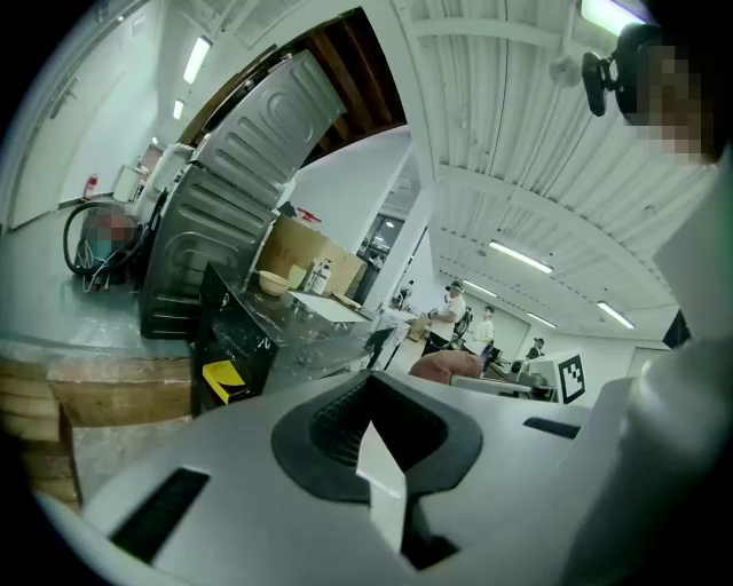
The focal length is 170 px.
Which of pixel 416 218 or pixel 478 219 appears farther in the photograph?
pixel 478 219

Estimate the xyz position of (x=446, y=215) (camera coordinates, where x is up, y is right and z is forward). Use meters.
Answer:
(1.545, 1.622, 3.236)

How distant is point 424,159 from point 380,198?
35.76 inches

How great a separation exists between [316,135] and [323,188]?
113.0 cm

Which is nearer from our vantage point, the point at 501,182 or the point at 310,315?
the point at 310,315

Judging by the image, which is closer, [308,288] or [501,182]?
[308,288]

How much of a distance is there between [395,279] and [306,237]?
5.051 ft

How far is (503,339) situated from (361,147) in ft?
20.986

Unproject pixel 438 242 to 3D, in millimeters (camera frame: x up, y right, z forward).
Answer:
(1350, 1966, 4535)

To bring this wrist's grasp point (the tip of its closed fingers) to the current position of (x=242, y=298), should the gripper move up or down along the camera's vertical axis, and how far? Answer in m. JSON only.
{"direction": "up", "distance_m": 0.034}

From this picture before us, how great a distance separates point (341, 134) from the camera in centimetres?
159.8

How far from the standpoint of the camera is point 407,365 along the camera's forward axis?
9.549 feet

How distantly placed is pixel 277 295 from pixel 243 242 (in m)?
0.508

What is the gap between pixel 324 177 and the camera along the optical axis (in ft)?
6.247

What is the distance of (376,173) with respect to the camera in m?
1.658

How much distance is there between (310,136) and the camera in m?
0.782

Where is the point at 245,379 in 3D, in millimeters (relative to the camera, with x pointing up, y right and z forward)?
(-202, -275, 320)

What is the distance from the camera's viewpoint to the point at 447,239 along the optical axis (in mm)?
4184

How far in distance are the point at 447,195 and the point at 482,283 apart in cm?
304.8

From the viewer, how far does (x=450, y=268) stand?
484.9 cm

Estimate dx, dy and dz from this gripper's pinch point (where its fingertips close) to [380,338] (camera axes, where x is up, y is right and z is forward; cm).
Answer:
(-20.7, 6.5, 81.0)

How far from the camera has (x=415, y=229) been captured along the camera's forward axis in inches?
92.54

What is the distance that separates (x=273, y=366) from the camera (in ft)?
0.968

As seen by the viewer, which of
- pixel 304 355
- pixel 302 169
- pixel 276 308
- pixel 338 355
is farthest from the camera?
pixel 302 169

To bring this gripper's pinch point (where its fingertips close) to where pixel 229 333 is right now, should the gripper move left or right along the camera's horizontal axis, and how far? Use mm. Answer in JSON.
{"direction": "left", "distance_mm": 355}

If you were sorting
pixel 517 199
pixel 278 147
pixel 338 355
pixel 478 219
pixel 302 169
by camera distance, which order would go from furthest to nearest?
1. pixel 478 219
2. pixel 302 169
3. pixel 517 199
4. pixel 278 147
5. pixel 338 355

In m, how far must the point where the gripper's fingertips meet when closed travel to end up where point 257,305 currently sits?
0.411
